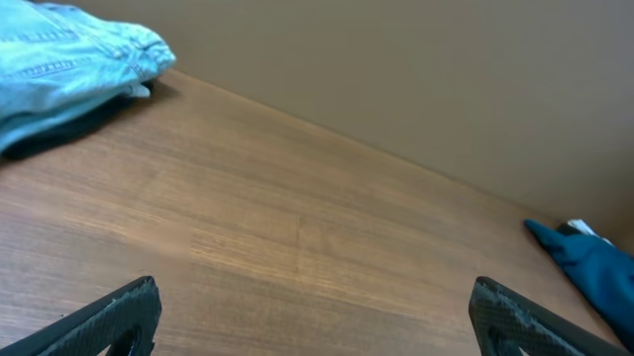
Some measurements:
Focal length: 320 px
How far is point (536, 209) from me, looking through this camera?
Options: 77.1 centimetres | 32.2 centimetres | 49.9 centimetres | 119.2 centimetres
77.1 centimetres
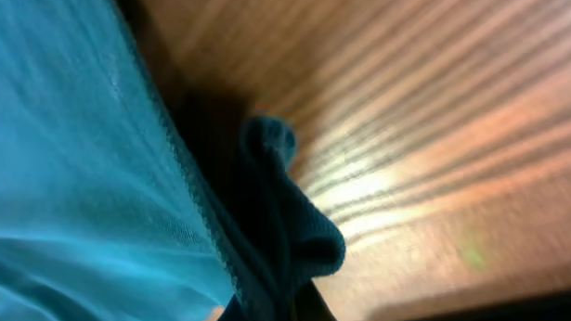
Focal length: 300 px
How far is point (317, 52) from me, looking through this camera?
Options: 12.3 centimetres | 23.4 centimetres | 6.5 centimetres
12.3 centimetres
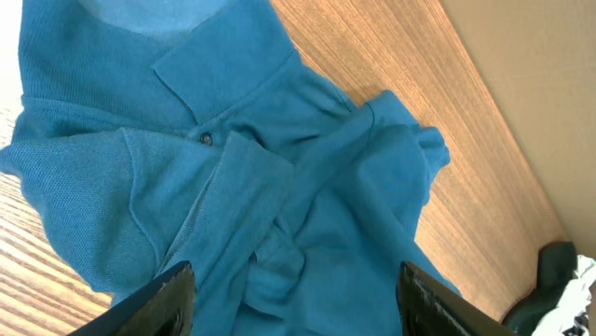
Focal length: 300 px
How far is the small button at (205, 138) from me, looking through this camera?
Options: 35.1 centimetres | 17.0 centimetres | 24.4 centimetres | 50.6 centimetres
24.4 centimetres
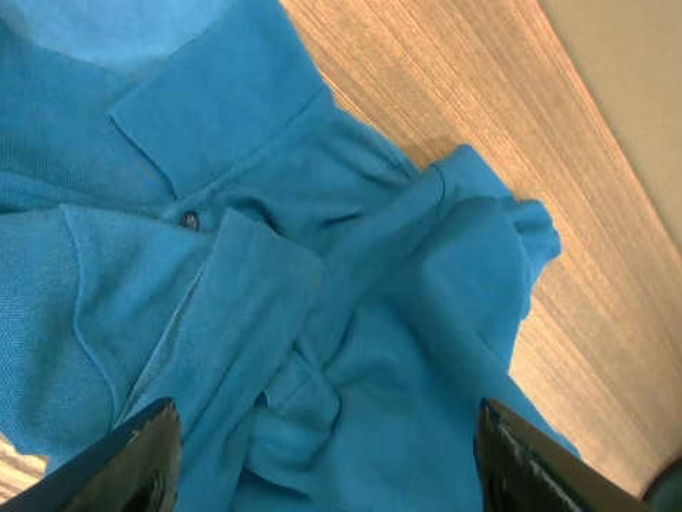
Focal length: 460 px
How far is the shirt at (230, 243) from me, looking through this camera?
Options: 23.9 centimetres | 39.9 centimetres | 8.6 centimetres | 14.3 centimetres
23.9 centimetres
